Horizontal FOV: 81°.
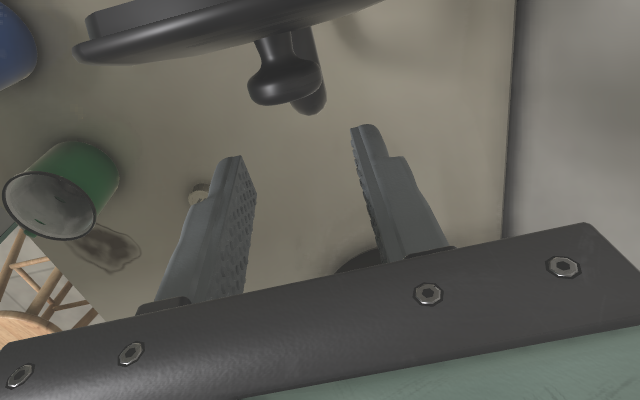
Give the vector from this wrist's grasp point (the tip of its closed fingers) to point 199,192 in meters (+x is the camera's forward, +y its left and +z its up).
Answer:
(0.312, 0.142, -0.006)

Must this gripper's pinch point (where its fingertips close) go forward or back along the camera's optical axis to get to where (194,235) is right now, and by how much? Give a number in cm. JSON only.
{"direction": "back", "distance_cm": 4.2}

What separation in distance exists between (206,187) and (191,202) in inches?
1.04

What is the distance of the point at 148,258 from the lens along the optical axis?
54.4 centimetres

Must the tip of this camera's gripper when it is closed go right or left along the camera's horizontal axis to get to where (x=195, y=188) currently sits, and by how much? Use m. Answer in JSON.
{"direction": "left", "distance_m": 0.149}

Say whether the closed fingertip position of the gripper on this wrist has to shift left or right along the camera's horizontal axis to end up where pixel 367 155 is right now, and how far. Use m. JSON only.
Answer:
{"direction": "right", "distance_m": 0.023}

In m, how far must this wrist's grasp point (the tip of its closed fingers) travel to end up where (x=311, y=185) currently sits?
0.337

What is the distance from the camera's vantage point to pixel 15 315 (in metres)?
1.117

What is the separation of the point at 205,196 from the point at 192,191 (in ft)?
0.055

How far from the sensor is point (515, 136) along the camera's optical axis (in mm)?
472

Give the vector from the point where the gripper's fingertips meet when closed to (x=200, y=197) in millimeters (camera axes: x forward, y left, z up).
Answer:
(316, 142, -12)

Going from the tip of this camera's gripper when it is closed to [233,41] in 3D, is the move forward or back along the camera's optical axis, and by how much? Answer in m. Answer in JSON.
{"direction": "back", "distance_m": 0.051}

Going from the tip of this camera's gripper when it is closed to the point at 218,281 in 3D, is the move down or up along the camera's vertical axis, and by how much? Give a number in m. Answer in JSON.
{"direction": "down", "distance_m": 0.036}

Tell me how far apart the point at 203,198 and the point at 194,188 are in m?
0.018

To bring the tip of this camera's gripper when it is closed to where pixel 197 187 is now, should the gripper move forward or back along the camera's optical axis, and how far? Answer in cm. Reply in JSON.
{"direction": "forward", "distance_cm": 31.8}

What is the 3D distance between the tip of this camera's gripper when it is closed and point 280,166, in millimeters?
322

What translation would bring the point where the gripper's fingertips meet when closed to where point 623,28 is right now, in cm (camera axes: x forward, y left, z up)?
(11.9, -22.7, 10.9)

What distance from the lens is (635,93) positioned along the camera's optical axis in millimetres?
273

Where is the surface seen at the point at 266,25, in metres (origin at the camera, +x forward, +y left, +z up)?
(0.092, 0.013, 0.043)

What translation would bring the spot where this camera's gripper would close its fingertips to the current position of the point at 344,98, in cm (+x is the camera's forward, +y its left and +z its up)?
(27.3, -3.5, 10.0)
